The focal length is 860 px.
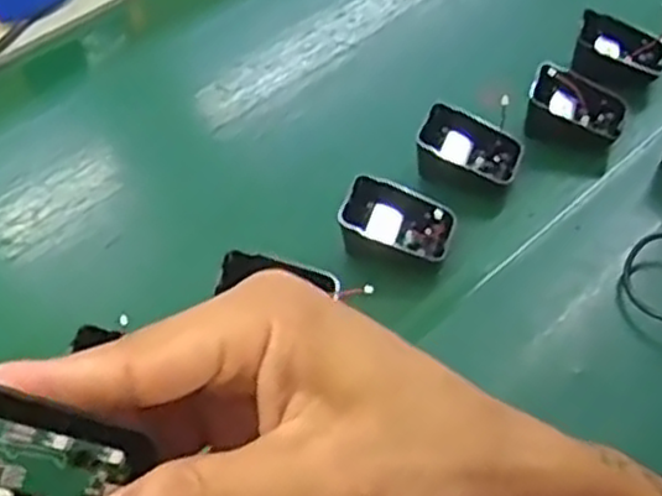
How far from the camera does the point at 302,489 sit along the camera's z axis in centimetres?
20.7

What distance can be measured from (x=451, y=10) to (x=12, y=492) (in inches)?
23.66

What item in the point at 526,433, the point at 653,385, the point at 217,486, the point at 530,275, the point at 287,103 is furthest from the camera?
the point at 287,103

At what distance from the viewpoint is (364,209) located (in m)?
0.528

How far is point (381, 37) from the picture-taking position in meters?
0.698

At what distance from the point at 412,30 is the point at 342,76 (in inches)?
3.15

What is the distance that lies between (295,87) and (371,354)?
1.500 feet

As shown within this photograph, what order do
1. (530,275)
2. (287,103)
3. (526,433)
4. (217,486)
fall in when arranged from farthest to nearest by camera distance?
1. (287,103)
2. (530,275)
3. (526,433)
4. (217,486)

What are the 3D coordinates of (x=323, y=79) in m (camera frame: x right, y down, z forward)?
(-0.005, -0.131, 0.672)

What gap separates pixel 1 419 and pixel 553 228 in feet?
1.354

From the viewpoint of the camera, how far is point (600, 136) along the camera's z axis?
0.578 meters

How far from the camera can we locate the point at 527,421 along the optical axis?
250mm

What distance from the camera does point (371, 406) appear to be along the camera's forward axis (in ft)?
0.729

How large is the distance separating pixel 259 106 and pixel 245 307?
1.488 feet

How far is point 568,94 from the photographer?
0.594 metres

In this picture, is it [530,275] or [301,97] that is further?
[301,97]

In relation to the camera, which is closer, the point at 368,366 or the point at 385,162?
the point at 368,366

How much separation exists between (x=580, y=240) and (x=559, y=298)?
0.162ft

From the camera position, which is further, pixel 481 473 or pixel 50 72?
pixel 50 72

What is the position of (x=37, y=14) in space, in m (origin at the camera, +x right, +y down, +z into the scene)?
(-0.232, -0.187, 0.708)

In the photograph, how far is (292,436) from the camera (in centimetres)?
21.7

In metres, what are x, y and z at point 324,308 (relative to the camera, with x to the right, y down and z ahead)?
(-0.001, 0.016, 0.235)

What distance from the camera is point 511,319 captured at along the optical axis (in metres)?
0.515
